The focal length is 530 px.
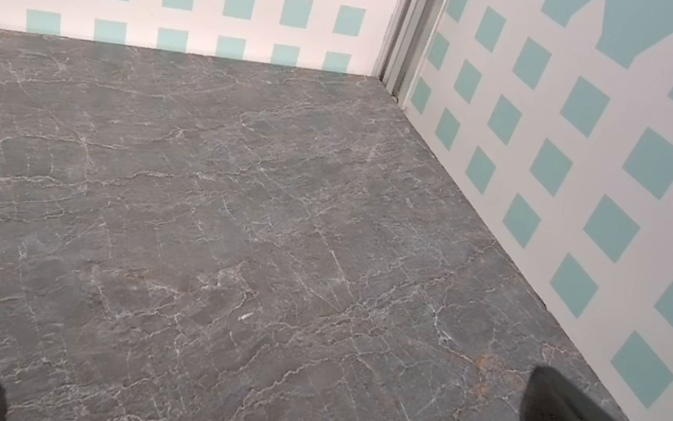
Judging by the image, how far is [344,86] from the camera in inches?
19.91

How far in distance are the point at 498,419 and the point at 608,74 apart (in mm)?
222

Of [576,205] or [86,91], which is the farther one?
[576,205]

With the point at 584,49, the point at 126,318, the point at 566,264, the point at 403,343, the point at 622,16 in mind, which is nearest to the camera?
the point at 126,318

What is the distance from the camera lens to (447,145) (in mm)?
531

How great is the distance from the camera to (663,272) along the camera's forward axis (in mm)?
352

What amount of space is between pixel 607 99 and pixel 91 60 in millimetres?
384

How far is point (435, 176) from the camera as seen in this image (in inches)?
17.28

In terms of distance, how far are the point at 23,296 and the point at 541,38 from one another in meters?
0.39

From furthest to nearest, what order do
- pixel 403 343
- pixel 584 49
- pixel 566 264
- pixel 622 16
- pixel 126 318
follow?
pixel 566 264
pixel 584 49
pixel 622 16
pixel 403 343
pixel 126 318

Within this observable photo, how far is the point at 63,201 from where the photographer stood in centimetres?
28.8

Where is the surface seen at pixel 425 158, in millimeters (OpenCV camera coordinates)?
(72, -44, 456)

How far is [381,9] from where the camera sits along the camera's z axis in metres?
0.55

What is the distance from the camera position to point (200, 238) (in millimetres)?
306

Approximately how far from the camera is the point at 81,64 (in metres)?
0.39

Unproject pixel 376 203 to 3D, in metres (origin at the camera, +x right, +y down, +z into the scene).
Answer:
(0.026, -0.007, 0.388)

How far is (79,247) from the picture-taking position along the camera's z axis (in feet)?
0.89

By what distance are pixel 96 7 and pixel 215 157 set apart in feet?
0.70

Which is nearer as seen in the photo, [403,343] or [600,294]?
[403,343]

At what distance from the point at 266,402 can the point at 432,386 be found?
0.287ft

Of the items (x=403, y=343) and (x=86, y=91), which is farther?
(x=86, y=91)

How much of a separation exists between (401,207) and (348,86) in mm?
162

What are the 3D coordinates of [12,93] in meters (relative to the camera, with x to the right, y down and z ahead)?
(-0.230, -0.076, 0.340)
